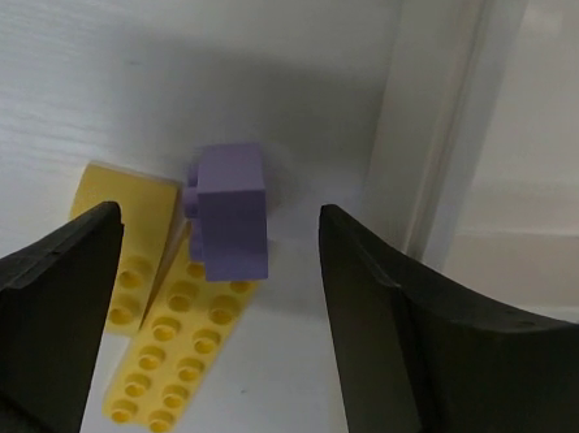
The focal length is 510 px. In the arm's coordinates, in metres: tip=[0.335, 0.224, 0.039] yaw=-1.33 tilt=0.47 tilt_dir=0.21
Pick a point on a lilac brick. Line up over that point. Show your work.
Lilac brick: pixel (229, 212)
Spot straight below the gripper: (217, 215)
Offset right in the picture ≈ 0.003 m
Offset up in the picture ≈ 0.003 m
Picture right, in the arm's axes = (cos(yaw), sin(yaw)) = (cos(-1.33), sin(-1.33)) = (0.238, -0.971)
Picture up, in the arm's axes = (-sin(yaw), cos(yaw)) = (0.971, 0.238)
Move = offset right × picture right + offset up × picture up = 0.003 × (0.238, -0.971) + 0.003 × (0.971, 0.238) = (0.004, -0.002) m
New position = tip + move = (0.335, 0.224) + (0.004, -0.002) = (0.339, 0.222) m
Distance to move = √(0.004² + (-0.002)²) = 0.004 m
Lined up before moving (within 0.02 m)? 0.004 < 0.02, so yes
